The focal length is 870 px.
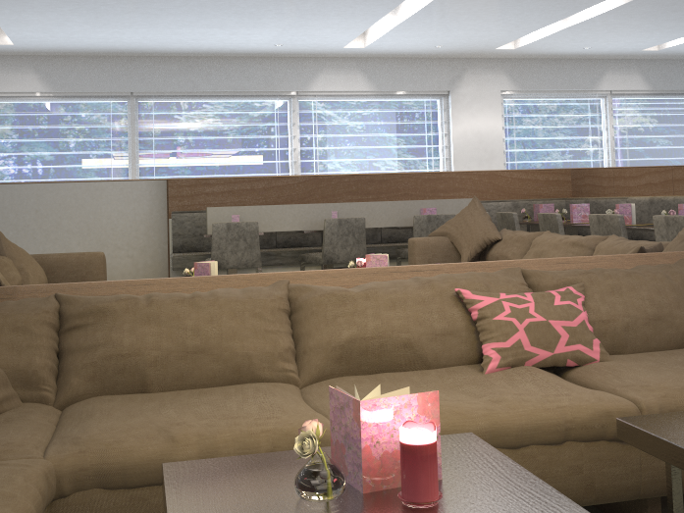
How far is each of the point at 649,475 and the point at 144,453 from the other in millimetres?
1269

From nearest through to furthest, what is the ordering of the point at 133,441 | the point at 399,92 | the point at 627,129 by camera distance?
the point at 133,441
the point at 399,92
the point at 627,129

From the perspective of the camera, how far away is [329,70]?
9.46m

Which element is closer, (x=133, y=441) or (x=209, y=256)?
(x=133, y=441)

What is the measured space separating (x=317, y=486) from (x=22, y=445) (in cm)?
86

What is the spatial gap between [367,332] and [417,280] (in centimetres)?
29

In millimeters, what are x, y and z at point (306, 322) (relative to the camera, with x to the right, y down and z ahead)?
(-106, 194, 2653)

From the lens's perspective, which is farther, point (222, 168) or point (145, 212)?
point (222, 168)

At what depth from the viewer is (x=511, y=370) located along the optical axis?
2.61 metres

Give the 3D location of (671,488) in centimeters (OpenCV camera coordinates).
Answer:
(71, 50, 195)

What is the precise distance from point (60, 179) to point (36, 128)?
0.58 metres

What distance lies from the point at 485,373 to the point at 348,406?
1.06 m

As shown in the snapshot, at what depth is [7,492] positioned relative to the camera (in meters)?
1.72

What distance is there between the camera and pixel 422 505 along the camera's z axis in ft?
4.89

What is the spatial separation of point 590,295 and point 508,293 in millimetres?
311

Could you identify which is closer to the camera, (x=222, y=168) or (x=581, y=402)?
(x=581, y=402)

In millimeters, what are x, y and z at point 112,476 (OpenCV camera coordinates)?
(-509, 482, 2002)

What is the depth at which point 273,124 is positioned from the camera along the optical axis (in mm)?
9530

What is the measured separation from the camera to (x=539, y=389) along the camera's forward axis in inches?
94.4

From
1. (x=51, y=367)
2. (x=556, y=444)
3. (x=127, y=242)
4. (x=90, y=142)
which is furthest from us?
(x=90, y=142)

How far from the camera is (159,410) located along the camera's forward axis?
7.51ft

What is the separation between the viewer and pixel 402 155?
9.89 meters

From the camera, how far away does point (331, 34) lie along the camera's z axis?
8149mm
